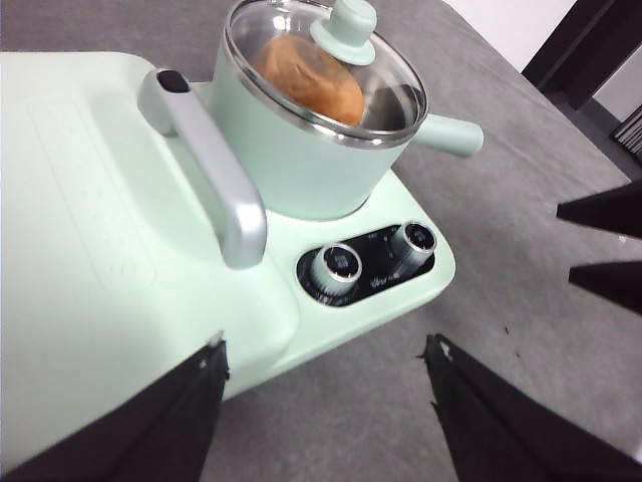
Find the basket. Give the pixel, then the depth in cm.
I can't see the basket here.
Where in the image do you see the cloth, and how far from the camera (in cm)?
I'd need a view that shows the cloth, and this one doesn't.
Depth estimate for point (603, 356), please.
around 48.2cm
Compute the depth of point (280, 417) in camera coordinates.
around 31.3cm
